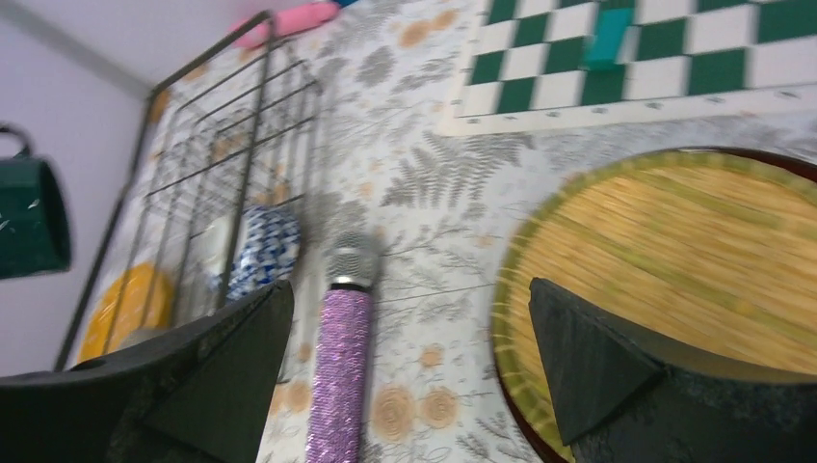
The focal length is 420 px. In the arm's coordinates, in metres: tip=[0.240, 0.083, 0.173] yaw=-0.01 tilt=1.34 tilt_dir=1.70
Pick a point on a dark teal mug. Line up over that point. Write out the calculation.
Dark teal mug: pixel (35, 236)
Going straight down, the gripper lands at: (521, 341)
Offset right in the picture ≈ -0.282 m
Offset up in the picture ≈ 0.074 m
Picture right, in the arm's axes = (cos(yaw), sin(yaw)) = (cos(-0.01), sin(-0.01)) = (1.000, -0.010)
Picture up, in the arm's axes = (-sin(yaw), cos(yaw)) = (0.010, 1.000)
Move = offset right * picture right + offset up * picture up = -0.282 * (1.000, -0.010) + 0.074 * (0.010, 1.000) = (-0.281, 0.077) m
Goal = tip + move = (0.240, 0.083) + (-0.281, 0.077) = (-0.041, 0.160) m
Distance to move = sqrt((-0.281)^2 + 0.077^2) = 0.291 m
Lined up before moving (within 0.02 m)? 0.291 >= 0.02, so no
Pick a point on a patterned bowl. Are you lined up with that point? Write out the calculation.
Patterned bowl: pixel (268, 245)
Going straight down, the gripper lands at: (521, 341)
Offset right in the picture ≈ -0.236 m
Offset up in the picture ≈ 0.115 m
Picture right, in the arm's axes = (cos(yaw), sin(yaw)) = (cos(-0.01), sin(-0.01)) = (1.000, -0.010)
Picture up, in the arm's axes = (-sin(yaw), cos(yaw)) = (0.010, 1.000)
Move = offset right * picture right + offset up * picture up = -0.236 * (1.000, -0.010) + 0.115 * (0.010, 1.000) = (-0.235, 0.117) m
Goal = tip + move = (0.240, 0.083) + (-0.235, 0.117) = (0.005, 0.200) m
Distance to move = sqrt((-0.235)^2 + 0.117^2) = 0.263 m
Lined up (within 0.02 m)? 0.263 >= 0.02, so no
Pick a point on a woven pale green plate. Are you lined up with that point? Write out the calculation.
Woven pale green plate: pixel (673, 235)
Going straight down, the gripper lands at: (521, 341)
Offset right in the picture ≈ 0.090 m
Offset up in the picture ≈ 0.049 m
Picture right, in the arm's axes = (cos(yaw), sin(yaw)) = (cos(-0.01), sin(-0.01)) = (1.000, -0.010)
Picture up, in the arm's axes = (-sin(yaw), cos(yaw)) = (0.010, 1.000)
Move = offset right * picture right + offset up * picture up = 0.090 * (1.000, -0.010) + 0.049 * (0.010, 1.000) = (0.090, 0.048) m
Goal = tip + move = (0.240, 0.083) + (0.090, 0.048) = (0.330, 0.131) m
Distance to move = sqrt(0.090^2 + 0.048^2) = 0.102 m
Lined up (within 0.02 m)? 0.102 >= 0.02, so no
